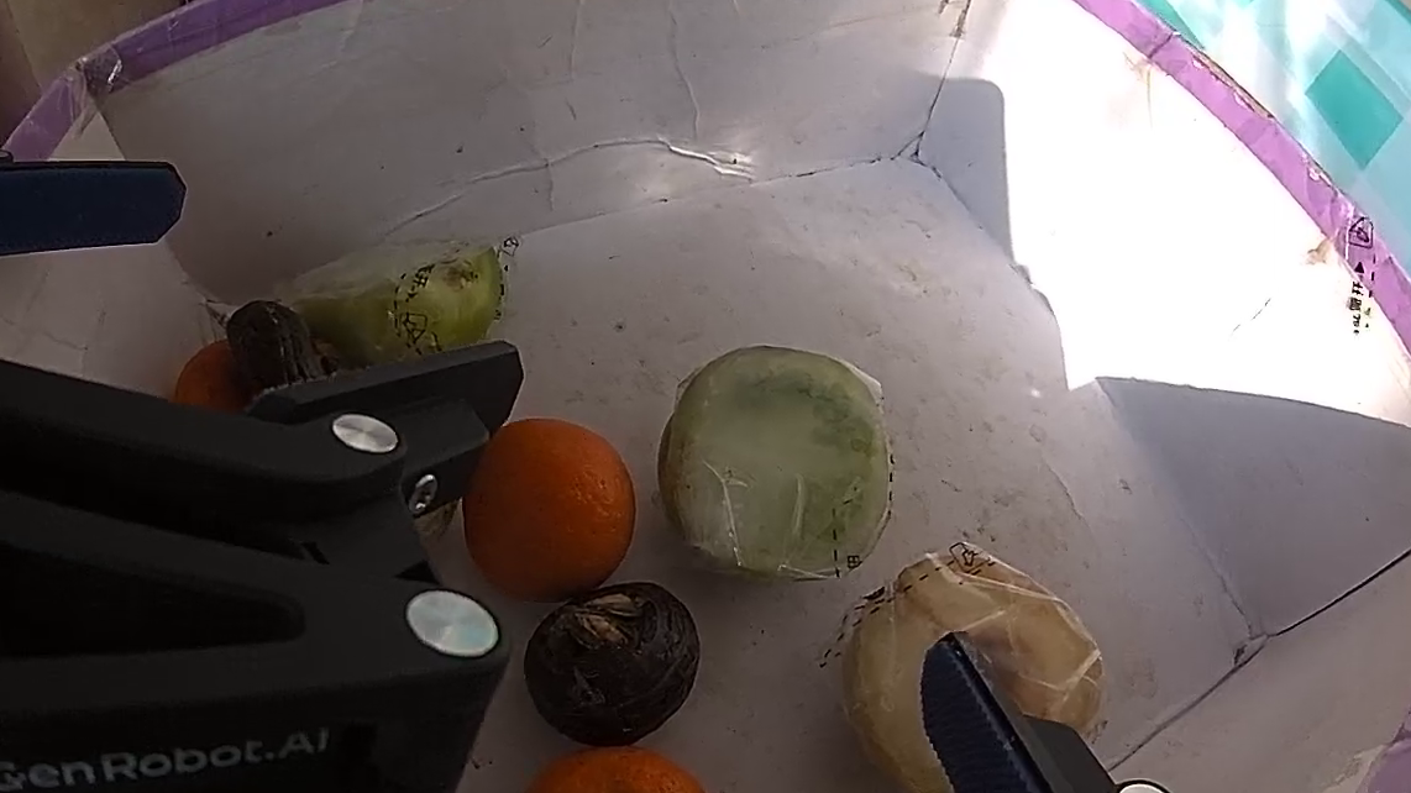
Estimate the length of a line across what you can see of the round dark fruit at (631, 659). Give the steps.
Physical span ≈ 4.0 cm
Edges: (533, 700), (696, 633)
Span in the image = √((696 - 533)² + (700 - 633)²) = 176 px
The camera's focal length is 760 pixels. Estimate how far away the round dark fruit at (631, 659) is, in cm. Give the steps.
Depth = focal length · physical span / span in the image = 760 · 4.0 / 176 = 17.3 cm
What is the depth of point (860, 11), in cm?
22.4
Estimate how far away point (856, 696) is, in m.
0.159
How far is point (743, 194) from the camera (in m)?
0.275
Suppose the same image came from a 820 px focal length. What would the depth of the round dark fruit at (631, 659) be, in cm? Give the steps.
Depth = focal length · physical span / span in the image = 820 · 4.0 / 176 = 18.6 cm
